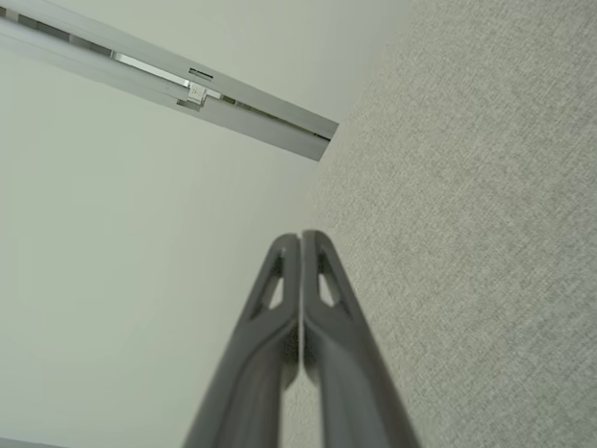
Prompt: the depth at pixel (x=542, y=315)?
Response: 18.1 centimeters

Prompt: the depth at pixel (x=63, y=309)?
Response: 94.0 centimeters

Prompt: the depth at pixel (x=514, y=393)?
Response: 18.2 centimeters

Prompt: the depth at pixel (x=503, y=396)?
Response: 18.6 centimeters

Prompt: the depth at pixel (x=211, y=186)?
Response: 81.5 centimeters

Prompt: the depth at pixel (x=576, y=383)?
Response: 16.4 centimeters

